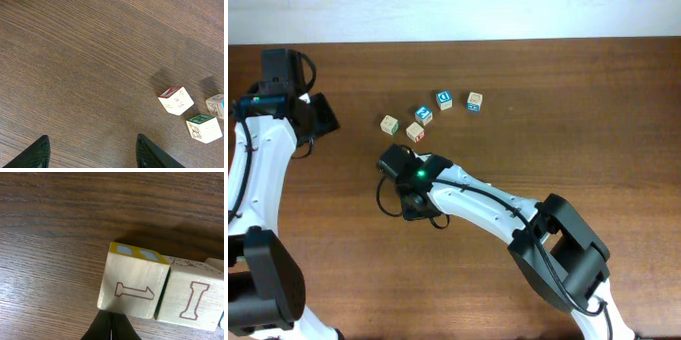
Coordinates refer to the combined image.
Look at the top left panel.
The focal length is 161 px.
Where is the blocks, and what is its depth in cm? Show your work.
Position in the image: (176, 100)
Endpoints: (164, 108), (187, 93)
Size in pixels = sqrt((187 - 164)^2 + (108 - 93)^2) = 27 px
Actual size: about 4.0 cm
Distance = focal length * actual size / size in pixels = 161 * 4.0 / 27 = 23.9 cm
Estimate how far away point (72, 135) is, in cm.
24.1
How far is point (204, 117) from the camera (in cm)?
24.7
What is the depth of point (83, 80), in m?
0.24
